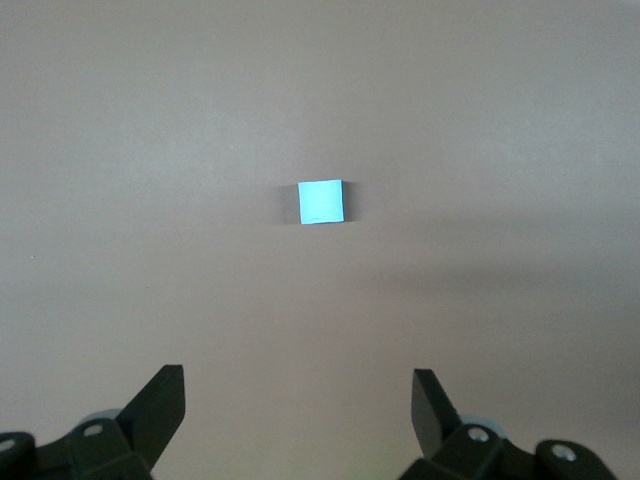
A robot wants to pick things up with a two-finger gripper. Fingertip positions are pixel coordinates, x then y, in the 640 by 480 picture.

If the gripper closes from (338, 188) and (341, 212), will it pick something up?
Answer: No

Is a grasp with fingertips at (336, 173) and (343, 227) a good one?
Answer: Yes

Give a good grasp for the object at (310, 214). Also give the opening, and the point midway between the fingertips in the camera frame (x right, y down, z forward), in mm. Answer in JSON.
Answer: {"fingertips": [[294, 202], [349, 200]], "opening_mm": 81, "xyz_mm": [-2, -64, 578]}

